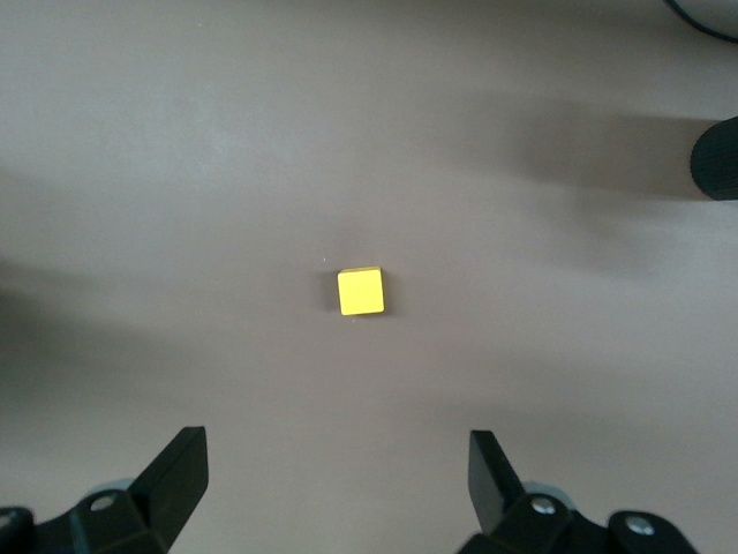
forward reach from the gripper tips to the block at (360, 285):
0.35 m
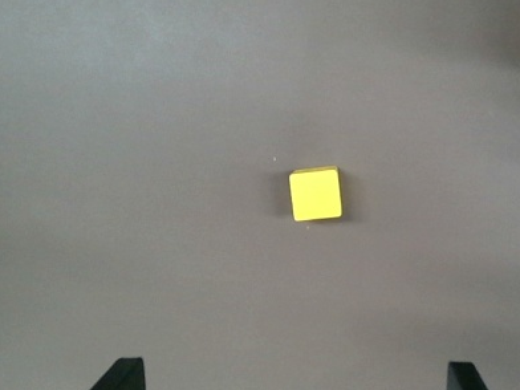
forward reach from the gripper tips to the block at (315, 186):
0.37 m
